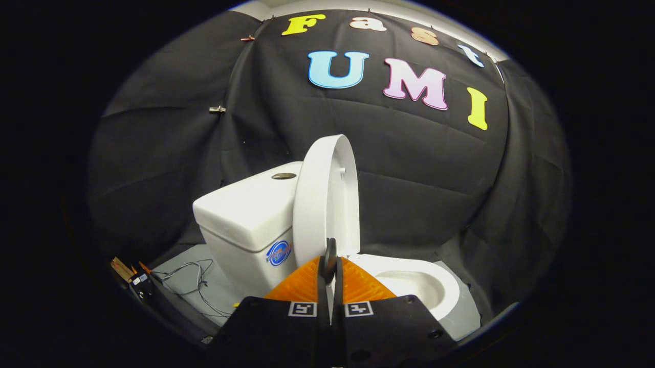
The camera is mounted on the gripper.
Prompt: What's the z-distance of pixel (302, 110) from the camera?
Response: 70.1 cm

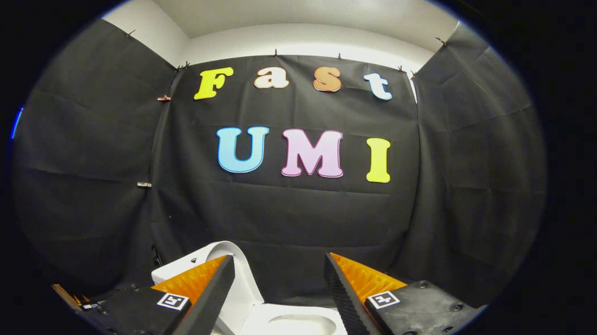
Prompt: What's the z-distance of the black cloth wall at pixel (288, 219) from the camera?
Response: 93.8 cm

